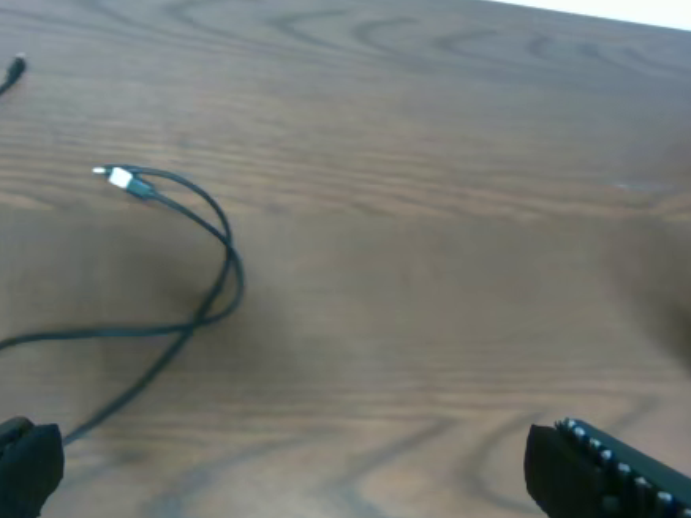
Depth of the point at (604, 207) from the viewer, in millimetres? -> 554 millimetres
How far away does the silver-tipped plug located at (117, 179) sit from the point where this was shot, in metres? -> 0.379 metres
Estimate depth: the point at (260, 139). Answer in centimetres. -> 45.8 centimetres
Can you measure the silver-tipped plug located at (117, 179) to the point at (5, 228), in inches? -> 3.4 inches
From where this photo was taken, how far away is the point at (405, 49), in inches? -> 23.2 inches
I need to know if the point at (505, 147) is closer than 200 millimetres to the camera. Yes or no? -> No
